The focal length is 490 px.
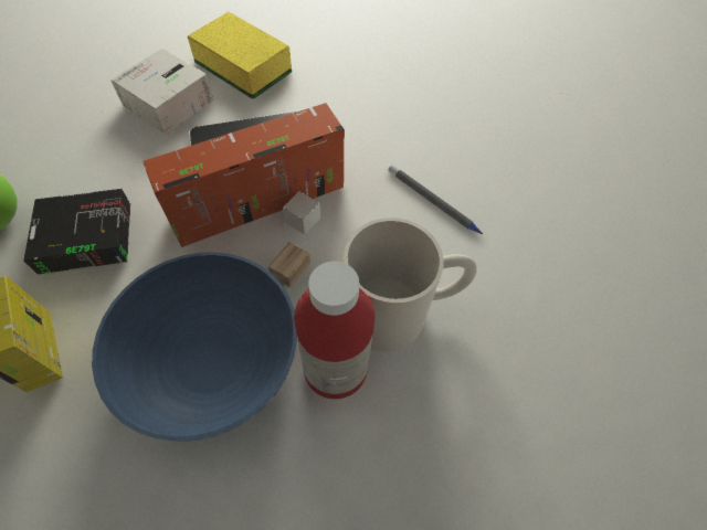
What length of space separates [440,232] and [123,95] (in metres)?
0.385

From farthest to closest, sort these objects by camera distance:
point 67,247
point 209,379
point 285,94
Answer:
point 285,94
point 67,247
point 209,379

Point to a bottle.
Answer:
[335,330]

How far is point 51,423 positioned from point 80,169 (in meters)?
0.271

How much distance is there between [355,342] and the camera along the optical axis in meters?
0.313

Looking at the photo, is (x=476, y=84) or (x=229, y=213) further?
(x=476, y=84)

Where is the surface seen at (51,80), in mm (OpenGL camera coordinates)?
(-368, 226, -594)

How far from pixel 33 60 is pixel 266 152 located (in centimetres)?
40.6

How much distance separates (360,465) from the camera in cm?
37.5

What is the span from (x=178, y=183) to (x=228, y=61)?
9.03 inches

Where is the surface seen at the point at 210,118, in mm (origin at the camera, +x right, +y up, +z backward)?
(-166, 170, -566)

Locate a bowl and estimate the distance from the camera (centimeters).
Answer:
[194, 347], 41.7 centimeters

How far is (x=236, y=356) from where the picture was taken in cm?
41.4

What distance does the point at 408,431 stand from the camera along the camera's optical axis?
39.0 centimetres

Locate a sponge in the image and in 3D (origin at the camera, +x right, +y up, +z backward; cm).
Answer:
(241, 54), at (-13.1, 24.6, -57.0)

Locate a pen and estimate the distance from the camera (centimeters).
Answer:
(433, 199), 50.3 centimeters

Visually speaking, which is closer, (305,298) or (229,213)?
(305,298)

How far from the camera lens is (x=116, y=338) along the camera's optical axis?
389 millimetres

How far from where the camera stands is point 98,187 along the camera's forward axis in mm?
510

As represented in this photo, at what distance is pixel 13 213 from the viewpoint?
46.8 cm

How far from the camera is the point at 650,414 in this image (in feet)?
1.317
